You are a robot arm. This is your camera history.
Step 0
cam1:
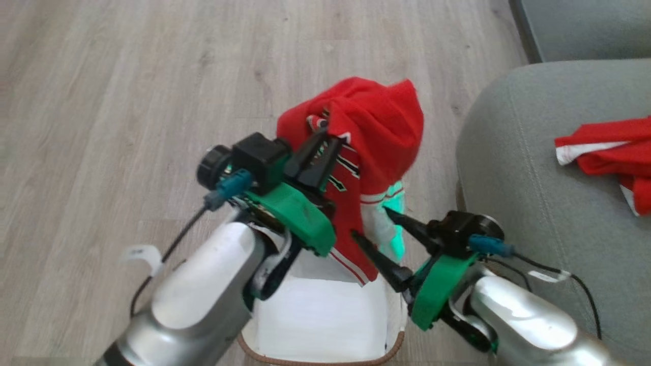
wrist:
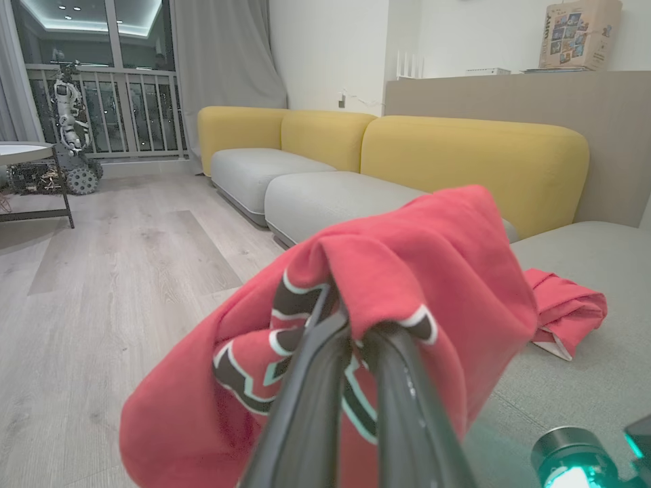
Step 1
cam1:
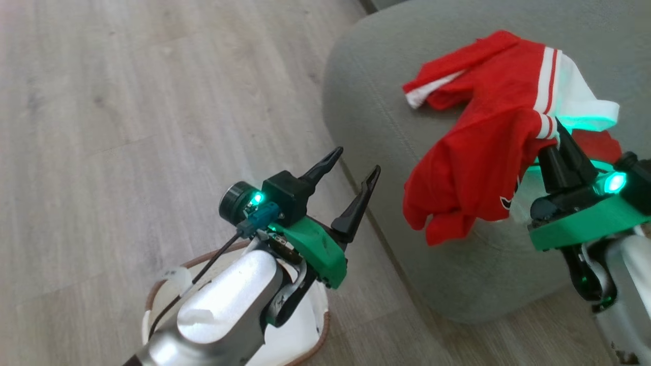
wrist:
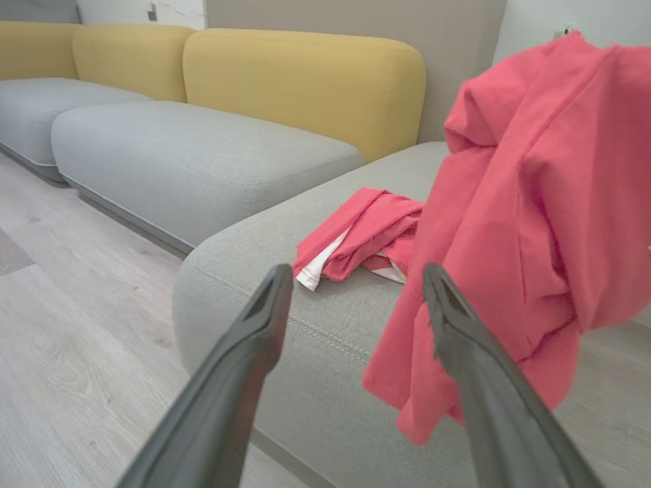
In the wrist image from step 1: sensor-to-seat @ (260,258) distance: 0.50 m
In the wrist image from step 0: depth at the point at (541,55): 1.38 m
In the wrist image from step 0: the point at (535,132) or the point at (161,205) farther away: the point at (161,205)
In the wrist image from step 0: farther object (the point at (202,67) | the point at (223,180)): the point at (202,67)
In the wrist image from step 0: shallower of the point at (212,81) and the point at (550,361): the point at (550,361)
